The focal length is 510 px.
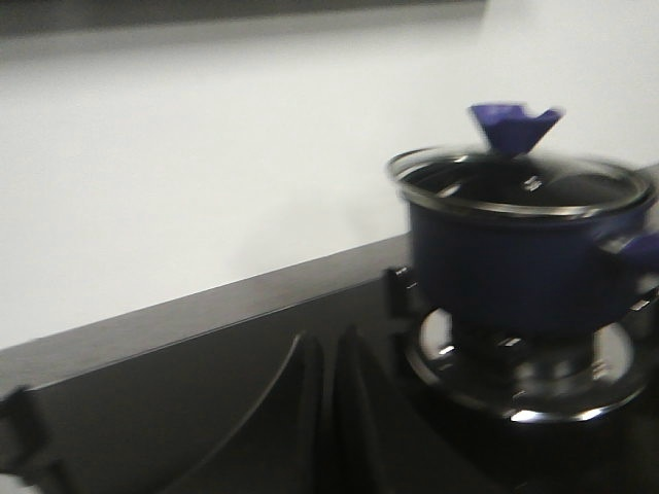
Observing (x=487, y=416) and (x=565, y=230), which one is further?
(x=487, y=416)

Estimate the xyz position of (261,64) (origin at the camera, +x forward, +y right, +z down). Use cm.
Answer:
(51.6, -7.0, -16.4)

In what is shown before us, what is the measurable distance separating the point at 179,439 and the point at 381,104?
409 mm

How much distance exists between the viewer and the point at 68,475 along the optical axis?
0.339 m

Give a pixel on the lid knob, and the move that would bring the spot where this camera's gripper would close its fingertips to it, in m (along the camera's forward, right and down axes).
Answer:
(513, 124), offset (0.207, 0.117, -0.098)

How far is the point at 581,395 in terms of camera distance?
1.123 ft

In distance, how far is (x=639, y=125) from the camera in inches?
31.93

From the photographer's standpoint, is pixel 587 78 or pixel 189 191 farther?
pixel 587 78

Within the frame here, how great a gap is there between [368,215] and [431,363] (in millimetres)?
274

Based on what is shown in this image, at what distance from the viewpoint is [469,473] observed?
6.6cm

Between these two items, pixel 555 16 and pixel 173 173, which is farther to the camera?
pixel 555 16

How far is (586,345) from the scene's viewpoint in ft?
1.127

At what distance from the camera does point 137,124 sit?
1.574ft

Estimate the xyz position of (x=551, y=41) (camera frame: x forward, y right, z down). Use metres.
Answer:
(0.683, 0.295, -0.246)

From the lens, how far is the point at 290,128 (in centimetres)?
55.1

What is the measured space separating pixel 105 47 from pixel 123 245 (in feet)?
0.610

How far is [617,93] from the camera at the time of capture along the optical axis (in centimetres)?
76.8

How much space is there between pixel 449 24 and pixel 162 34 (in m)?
0.331
